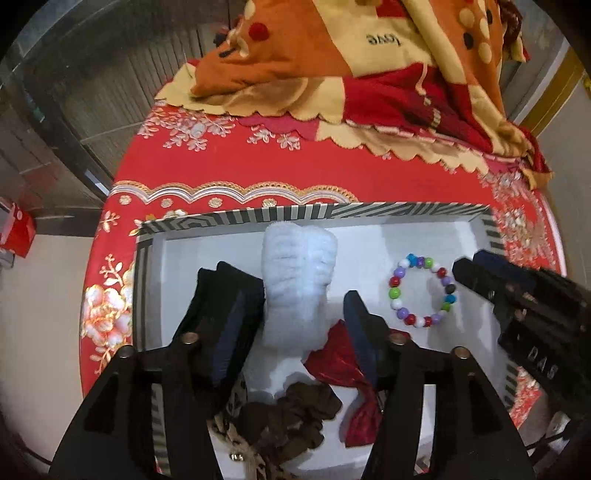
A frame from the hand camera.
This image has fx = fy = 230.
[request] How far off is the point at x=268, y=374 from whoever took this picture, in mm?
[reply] 147mm
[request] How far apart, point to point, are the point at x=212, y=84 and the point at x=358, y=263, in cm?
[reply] 28cm
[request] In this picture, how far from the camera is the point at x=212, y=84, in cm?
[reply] 23cm
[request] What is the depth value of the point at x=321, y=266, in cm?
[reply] 14cm
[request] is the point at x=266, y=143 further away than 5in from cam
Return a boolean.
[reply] true
